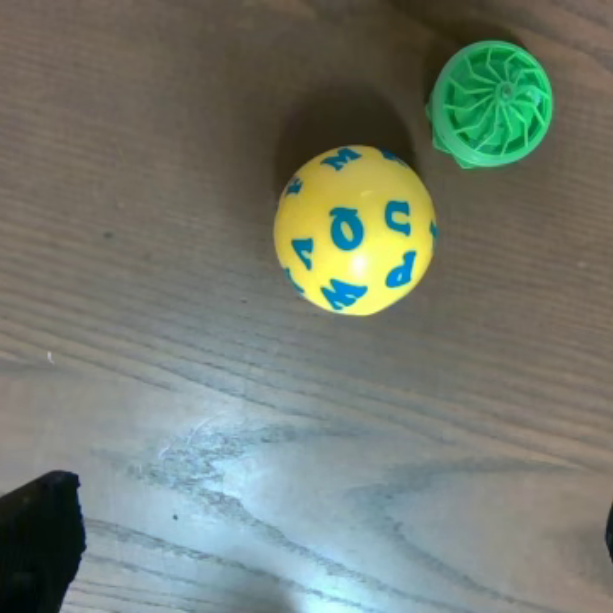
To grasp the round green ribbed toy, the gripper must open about 52 mm.
